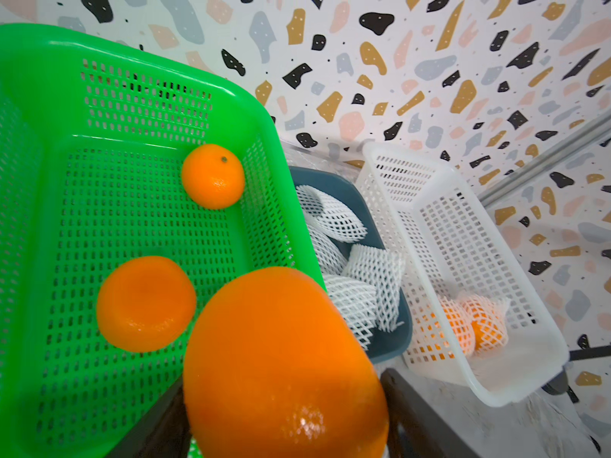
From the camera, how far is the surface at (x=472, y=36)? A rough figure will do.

41 cm

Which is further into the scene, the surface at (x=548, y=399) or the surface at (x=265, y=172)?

the surface at (x=548, y=399)

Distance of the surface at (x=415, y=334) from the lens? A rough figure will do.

33 cm

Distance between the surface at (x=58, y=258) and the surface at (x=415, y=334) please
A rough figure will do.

39 cm

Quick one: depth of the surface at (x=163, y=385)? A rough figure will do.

21 cm

